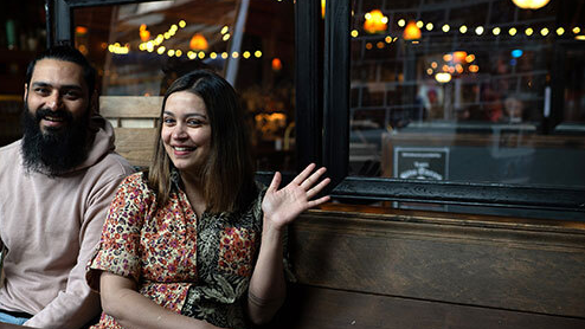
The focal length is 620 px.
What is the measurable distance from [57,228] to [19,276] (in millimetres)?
216

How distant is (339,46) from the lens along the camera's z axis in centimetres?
183

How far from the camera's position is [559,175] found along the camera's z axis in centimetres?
450

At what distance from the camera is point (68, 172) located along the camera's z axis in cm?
205

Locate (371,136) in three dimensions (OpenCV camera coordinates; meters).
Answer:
(0.48, -0.17, 3.79)

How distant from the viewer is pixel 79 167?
2048 millimetres

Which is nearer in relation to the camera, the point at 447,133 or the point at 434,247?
the point at 434,247

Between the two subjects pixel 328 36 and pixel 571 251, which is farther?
pixel 328 36

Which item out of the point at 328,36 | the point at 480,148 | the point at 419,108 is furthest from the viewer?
the point at 419,108

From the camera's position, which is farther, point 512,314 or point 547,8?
point 547,8

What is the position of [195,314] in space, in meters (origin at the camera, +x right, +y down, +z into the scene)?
(-0.26, 0.40, 1.63)

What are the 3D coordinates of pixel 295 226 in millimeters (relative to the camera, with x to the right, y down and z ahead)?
(9, 183, 1820)

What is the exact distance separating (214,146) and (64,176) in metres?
0.63

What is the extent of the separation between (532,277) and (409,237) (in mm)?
321

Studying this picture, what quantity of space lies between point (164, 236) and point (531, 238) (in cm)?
96

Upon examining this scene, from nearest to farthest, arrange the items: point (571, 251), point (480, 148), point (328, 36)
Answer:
point (571, 251) < point (328, 36) < point (480, 148)

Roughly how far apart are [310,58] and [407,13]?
2390 millimetres

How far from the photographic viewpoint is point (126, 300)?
5.18ft

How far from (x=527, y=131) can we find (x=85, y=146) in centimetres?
399

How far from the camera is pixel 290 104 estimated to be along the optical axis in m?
6.22

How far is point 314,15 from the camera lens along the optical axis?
1.86 metres

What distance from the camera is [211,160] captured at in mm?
1760

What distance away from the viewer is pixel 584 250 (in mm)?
1524
